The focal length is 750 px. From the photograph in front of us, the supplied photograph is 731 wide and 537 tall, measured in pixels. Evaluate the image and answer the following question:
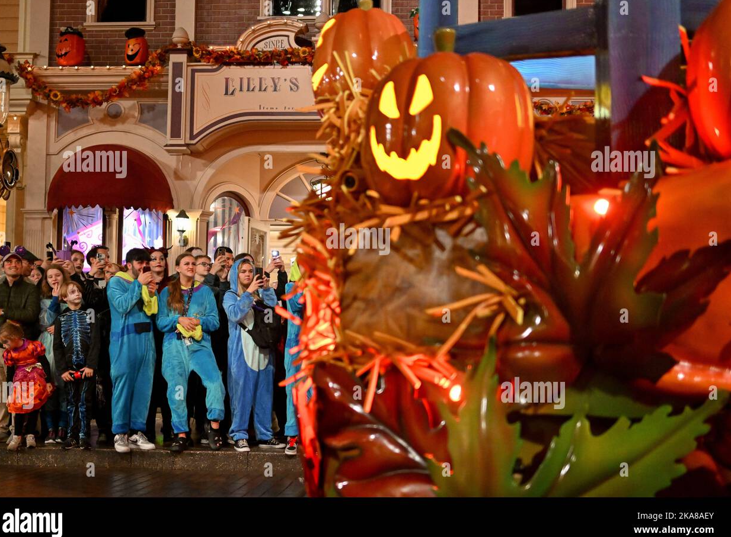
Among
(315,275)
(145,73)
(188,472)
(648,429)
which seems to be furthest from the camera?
(145,73)

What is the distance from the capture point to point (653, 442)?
5.91 feet

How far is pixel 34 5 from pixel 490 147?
43.6ft

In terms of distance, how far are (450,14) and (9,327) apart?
501 centimetres

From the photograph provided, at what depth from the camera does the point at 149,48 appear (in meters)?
13.1

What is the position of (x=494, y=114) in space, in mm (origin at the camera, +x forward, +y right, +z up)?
(2050, 351, 419)

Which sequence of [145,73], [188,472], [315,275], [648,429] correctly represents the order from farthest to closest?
[145,73] > [188,472] > [315,275] > [648,429]

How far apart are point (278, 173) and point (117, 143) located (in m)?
2.87

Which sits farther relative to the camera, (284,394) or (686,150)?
(284,394)

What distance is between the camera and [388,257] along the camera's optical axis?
2.07 metres

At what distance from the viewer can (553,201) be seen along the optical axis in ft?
6.31

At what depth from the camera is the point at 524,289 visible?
6.28 ft

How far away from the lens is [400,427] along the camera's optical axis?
198cm

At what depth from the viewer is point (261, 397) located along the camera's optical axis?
240 inches

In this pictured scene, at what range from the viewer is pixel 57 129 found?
12.9 m

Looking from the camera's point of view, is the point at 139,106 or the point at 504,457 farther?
the point at 139,106

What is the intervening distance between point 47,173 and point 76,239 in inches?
47.7

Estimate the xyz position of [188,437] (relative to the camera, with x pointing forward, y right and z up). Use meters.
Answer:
(6.16, -1.45, -1.39)

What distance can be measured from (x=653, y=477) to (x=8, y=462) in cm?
567

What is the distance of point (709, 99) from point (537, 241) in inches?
23.1

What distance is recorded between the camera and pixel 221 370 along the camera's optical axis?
21.1 ft

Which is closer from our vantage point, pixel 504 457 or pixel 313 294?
pixel 504 457

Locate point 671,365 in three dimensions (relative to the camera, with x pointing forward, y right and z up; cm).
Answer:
(184, 74, -24)
